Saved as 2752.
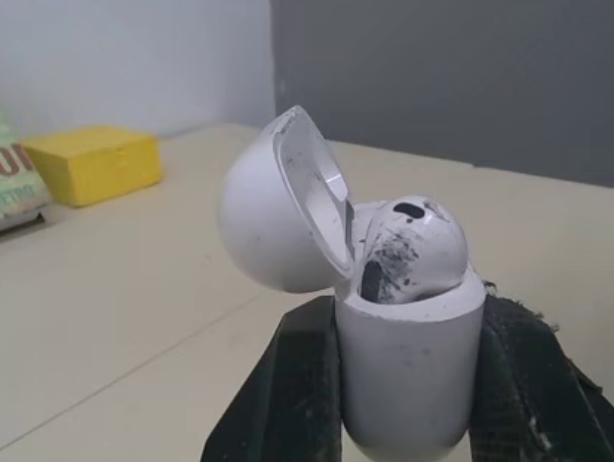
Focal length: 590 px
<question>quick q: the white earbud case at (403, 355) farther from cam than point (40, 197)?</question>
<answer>nope</answer>
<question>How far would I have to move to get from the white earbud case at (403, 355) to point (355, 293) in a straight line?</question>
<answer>~10 mm</answer>
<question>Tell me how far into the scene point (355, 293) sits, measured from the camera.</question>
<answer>~75 mm</answer>
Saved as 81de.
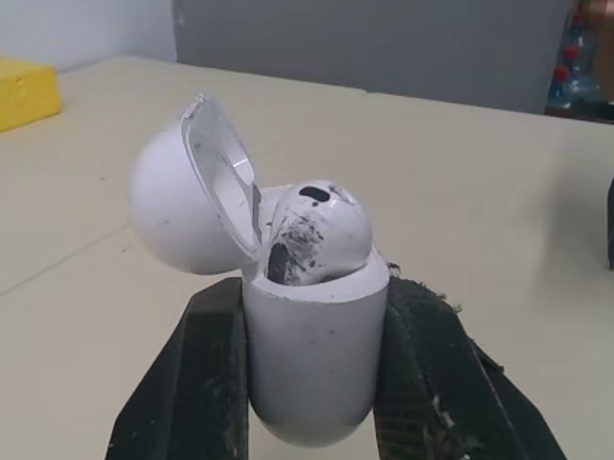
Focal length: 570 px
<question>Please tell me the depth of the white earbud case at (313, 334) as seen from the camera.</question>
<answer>~73 mm</answer>
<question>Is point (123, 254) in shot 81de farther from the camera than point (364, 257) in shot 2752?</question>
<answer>yep</answer>
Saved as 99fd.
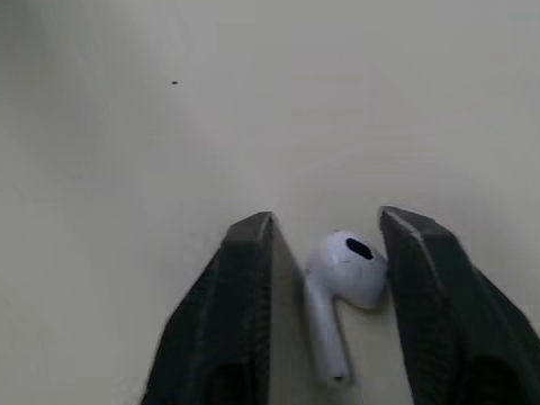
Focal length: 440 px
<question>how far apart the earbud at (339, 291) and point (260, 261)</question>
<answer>~26 mm</answer>
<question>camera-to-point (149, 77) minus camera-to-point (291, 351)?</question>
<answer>~31 mm</answer>
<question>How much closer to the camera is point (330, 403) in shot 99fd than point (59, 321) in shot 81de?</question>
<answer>181 mm</answer>
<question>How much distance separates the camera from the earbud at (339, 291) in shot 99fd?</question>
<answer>~94 mm</answer>
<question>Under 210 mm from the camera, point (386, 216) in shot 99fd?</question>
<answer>yep</answer>
